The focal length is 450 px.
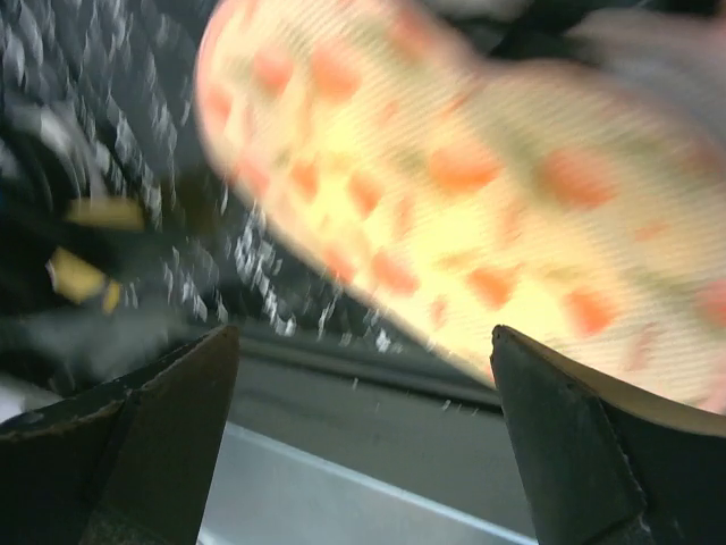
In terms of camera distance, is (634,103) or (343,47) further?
(343,47)

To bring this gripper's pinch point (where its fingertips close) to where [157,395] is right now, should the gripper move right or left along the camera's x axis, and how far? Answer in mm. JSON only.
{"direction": "left", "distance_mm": 42}

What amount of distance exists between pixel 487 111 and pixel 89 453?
170 mm

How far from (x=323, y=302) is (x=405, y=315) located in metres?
0.123

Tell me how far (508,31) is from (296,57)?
0.102 m

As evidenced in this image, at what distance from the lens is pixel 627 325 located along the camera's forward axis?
0.185 metres

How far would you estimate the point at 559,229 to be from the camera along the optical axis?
0.612ft

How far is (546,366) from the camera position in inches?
4.09

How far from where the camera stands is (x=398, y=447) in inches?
15.35

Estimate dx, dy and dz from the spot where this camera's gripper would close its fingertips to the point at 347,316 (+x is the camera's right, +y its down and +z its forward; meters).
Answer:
(-0.014, 0.011, 0.205)

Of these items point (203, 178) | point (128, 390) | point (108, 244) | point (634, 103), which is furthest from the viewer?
point (108, 244)

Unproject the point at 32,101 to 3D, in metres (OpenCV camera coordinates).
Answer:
(-0.346, -0.181, 0.454)

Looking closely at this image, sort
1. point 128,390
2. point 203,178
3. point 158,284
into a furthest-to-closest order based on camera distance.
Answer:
point 158,284, point 203,178, point 128,390

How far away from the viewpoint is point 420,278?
23.7 centimetres

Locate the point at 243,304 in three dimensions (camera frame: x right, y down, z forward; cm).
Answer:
(-11.9, 2.6, 42.7)

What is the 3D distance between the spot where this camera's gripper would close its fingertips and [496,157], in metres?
0.096

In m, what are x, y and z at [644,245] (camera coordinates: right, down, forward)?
(0.107, -0.012, 0.169)

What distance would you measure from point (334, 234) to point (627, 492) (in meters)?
0.205

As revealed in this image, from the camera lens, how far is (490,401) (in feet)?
1.045

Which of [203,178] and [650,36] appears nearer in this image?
[650,36]

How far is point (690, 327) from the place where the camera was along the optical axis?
171 mm

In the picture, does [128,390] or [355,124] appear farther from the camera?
[355,124]

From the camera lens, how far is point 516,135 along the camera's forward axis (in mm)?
176

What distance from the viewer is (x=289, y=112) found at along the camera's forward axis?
237 mm

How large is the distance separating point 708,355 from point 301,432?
38.5 cm

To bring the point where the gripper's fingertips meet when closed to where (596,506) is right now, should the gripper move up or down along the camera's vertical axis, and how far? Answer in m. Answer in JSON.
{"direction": "down", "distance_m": 0.023}

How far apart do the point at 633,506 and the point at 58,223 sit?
46.8 centimetres
